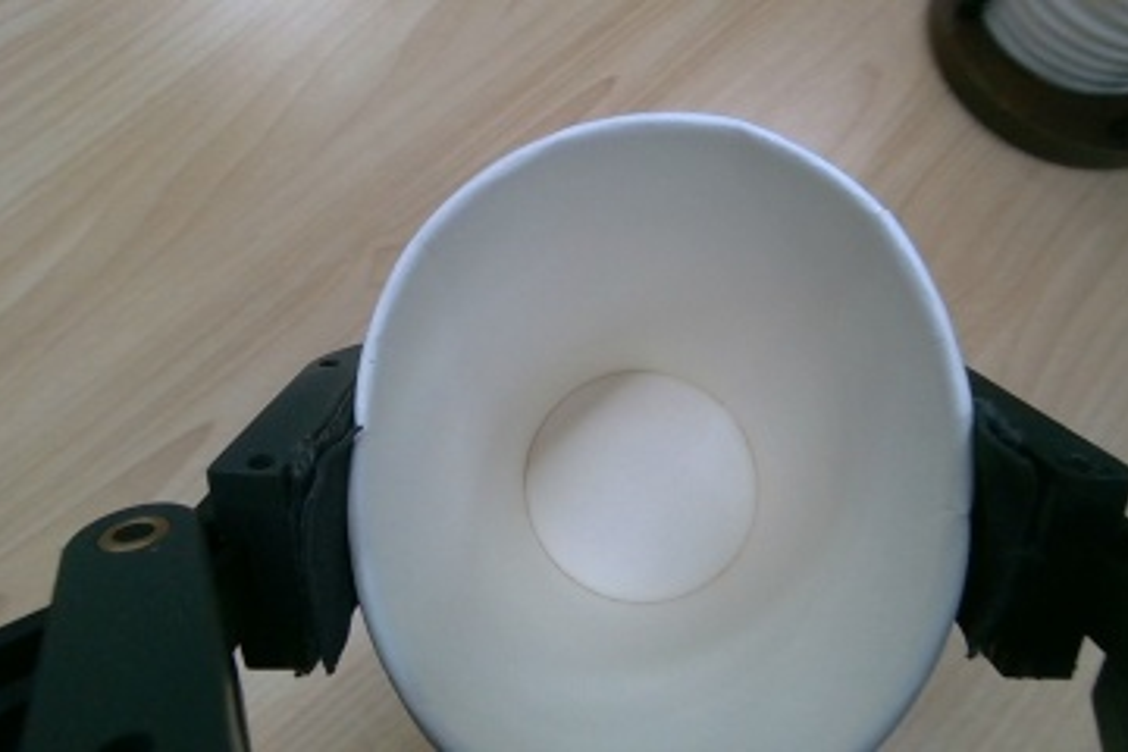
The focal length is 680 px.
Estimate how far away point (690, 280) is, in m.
0.109
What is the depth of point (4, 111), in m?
0.230
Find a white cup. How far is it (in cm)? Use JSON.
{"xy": [659, 455], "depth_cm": 13.8}
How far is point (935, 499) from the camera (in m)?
0.082
